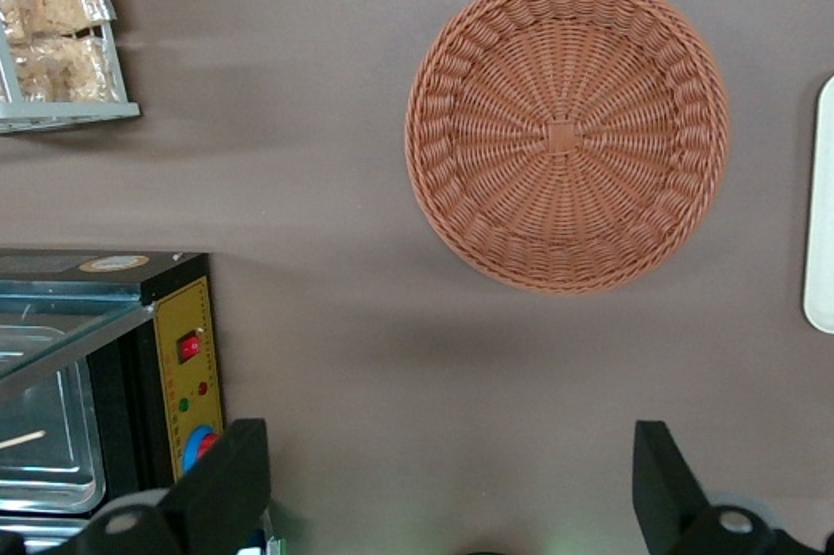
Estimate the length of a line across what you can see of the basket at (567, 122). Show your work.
True size ~ 28.8 cm
Edges: (407, 131), (727, 131)
Size in pixels = 727 - 407 = 320 px
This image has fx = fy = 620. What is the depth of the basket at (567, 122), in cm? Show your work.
Depth = focal length * true size / size in pixels = 620 * 28.8 / 320 = 55.8 cm
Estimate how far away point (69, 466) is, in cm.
62.2
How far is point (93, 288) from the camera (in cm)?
55.1
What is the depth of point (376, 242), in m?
0.656
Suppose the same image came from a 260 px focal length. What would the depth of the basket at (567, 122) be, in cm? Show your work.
Depth = focal length * true size / size in pixels = 260 * 28.8 / 320 = 23.4 cm
